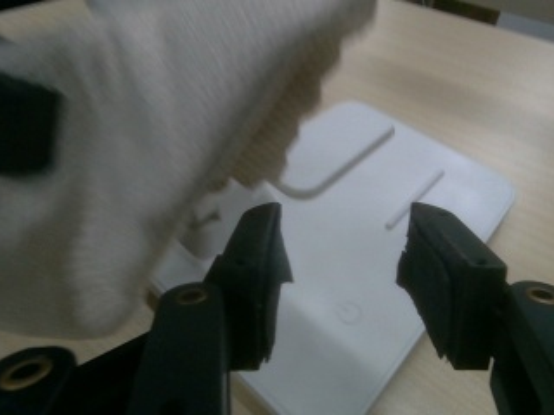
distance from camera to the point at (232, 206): 16.3 cm
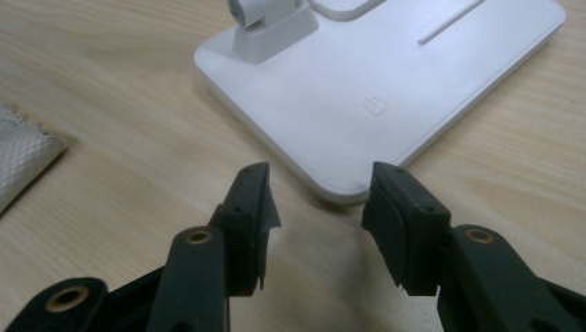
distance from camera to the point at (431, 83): 13.7 cm
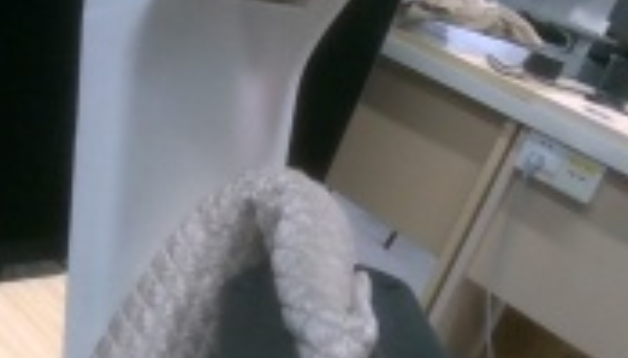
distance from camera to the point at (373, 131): 189.1 cm
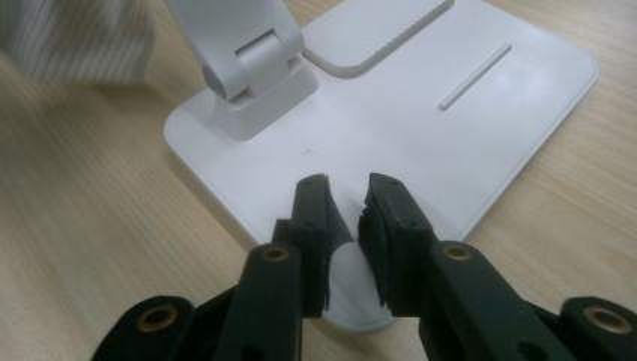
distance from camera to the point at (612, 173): 13.5 cm
